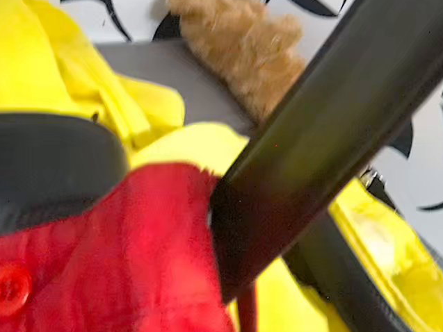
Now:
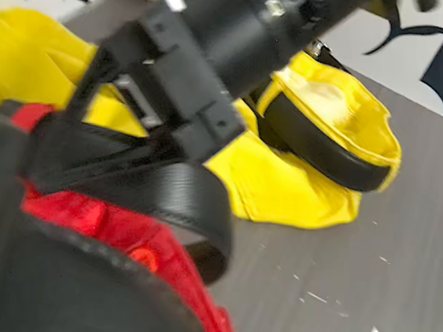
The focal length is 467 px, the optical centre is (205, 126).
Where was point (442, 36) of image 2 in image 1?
out of view
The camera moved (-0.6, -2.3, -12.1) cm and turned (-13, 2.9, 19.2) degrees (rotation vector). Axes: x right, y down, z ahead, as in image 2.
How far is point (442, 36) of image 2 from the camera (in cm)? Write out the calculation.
Match in image 1: out of view, so can't triangulate
Depth by eye: about 68.7 cm
